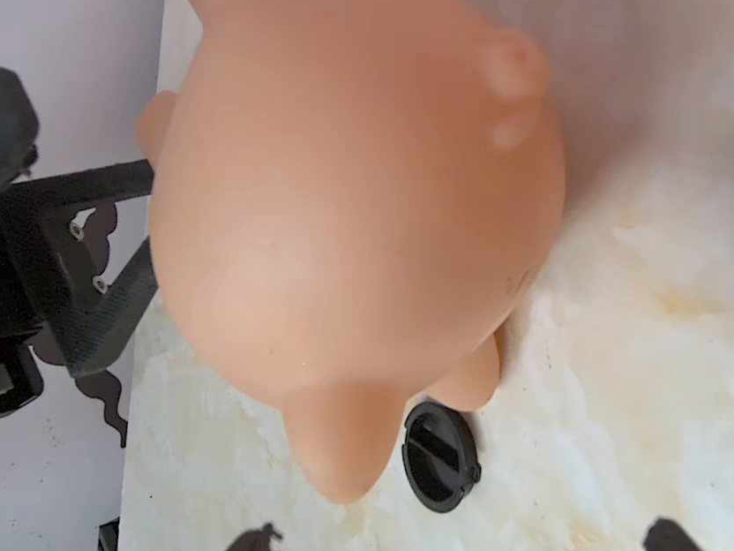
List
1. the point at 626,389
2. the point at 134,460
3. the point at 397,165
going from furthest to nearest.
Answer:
the point at 134,460 > the point at 626,389 > the point at 397,165

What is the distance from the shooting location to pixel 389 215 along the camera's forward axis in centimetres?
11.6

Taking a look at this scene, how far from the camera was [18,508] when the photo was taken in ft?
1.997

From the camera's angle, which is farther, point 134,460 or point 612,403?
point 134,460

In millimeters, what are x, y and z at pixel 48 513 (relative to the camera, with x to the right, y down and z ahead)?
(-286, 201, 624)

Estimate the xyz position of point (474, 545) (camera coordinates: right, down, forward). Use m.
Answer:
(0.039, 0.087, 0.212)

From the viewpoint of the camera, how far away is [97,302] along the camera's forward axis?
0.226m

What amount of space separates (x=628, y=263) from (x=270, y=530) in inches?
10.08

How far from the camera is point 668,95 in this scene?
0.474 feet

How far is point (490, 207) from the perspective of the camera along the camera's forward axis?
0.122m

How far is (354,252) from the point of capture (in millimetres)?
119

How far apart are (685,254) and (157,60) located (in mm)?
518

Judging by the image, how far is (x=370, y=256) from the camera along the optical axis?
0.118 meters

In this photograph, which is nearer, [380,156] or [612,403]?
[380,156]

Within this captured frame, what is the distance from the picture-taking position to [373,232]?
0.384ft

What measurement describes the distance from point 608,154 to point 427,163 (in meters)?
0.074

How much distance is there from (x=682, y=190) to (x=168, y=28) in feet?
1.441

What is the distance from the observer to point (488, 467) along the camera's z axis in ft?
0.671

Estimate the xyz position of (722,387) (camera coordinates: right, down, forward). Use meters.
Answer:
(0.088, 0.025, 0.136)

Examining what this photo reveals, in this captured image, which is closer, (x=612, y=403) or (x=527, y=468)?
(x=612, y=403)

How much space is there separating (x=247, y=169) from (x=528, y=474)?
128 mm

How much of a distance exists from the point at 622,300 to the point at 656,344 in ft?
0.048

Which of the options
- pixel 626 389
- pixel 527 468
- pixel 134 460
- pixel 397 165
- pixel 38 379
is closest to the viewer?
pixel 397 165
